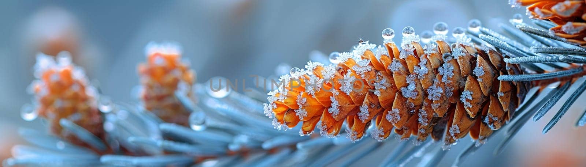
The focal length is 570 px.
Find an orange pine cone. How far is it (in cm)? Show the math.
Location: (401, 93)
Opposite edges: (269, 97), (527, 86)
Apparent span = √((527 − 269)² + (97 − 86)²) = 258 px
Physical span ≈ 6.4 cm
Depth = focal length × physical span / apparent span = 570 × 6.4 / 258 = 14.1 cm
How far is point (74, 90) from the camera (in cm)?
22.1
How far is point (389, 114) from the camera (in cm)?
14.0
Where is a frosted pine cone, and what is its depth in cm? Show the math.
Location: (66, 95)
Opposite edges: (40, 54), (101, 137)
Apparent span = √((101 − 40)² + (137 − 54)²) = 103 px
Physical span ≈ 4.0 cm
Depth = focal length × physical span / apparent span = 570 × 4.0 / 103 = 22.1 cm
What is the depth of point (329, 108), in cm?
13.9
